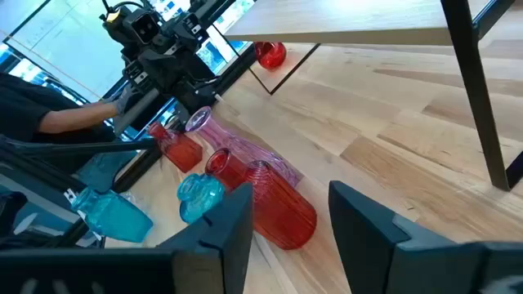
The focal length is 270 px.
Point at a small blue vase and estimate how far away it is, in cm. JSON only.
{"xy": [115, 219], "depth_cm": 45.3}
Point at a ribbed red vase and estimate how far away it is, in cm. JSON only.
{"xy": [283, 211], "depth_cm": 25.1}
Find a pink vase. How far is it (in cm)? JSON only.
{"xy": [202, 125], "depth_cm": 26.5}
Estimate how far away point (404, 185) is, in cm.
24.8
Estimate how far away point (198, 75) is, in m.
1.042
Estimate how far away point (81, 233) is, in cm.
71.0
